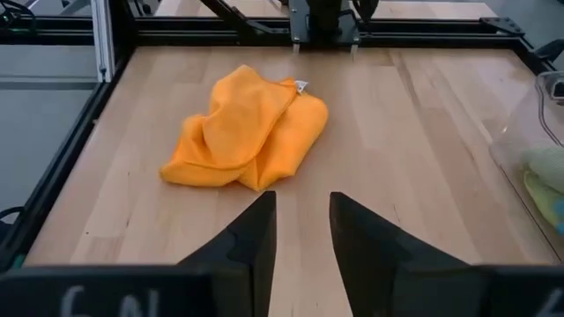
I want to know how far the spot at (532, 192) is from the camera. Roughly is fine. 34 cm.
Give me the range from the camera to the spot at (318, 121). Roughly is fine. 38 cm.
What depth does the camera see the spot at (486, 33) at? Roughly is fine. 56 cm.
